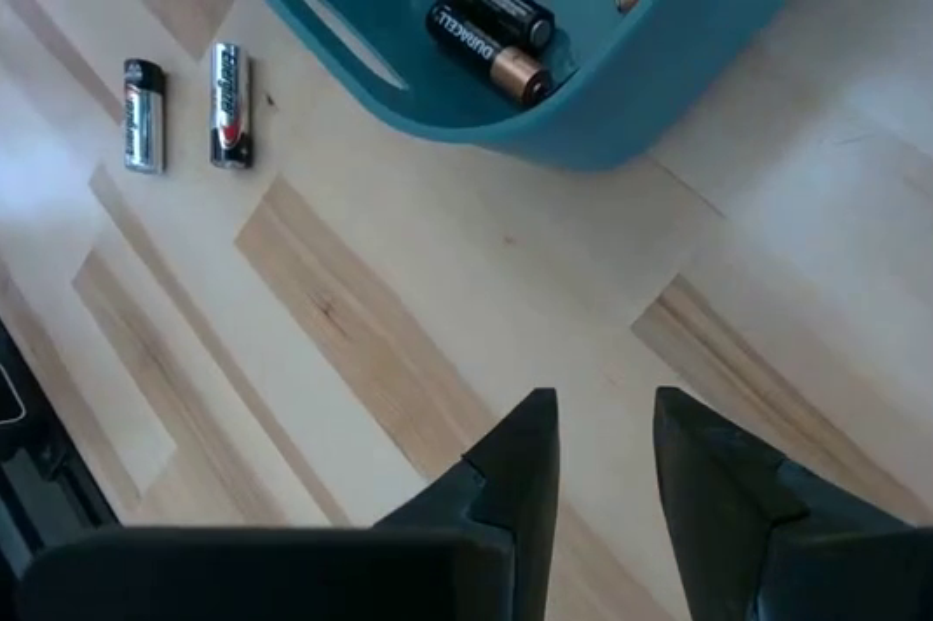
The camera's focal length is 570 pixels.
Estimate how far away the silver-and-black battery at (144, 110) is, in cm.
25.7
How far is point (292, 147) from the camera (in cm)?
23.1
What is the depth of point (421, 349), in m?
0.204
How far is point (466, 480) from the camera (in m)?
0.070
